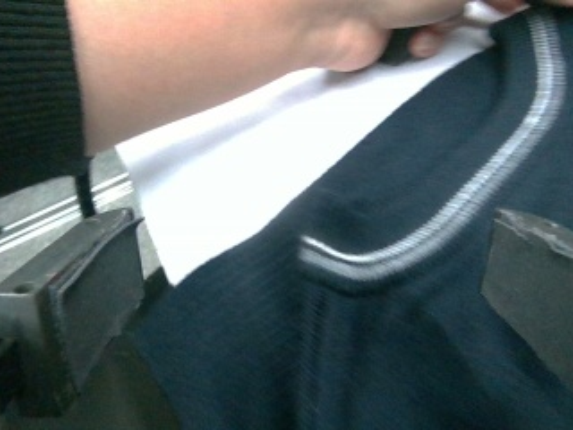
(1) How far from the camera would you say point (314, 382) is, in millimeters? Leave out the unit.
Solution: 122
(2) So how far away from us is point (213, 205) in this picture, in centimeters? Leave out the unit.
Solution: 17
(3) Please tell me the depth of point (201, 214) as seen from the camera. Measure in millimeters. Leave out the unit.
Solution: 170
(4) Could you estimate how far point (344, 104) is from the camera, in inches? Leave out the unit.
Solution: 8
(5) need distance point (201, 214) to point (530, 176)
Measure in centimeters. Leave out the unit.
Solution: 13
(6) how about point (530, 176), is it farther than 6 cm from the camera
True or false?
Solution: true
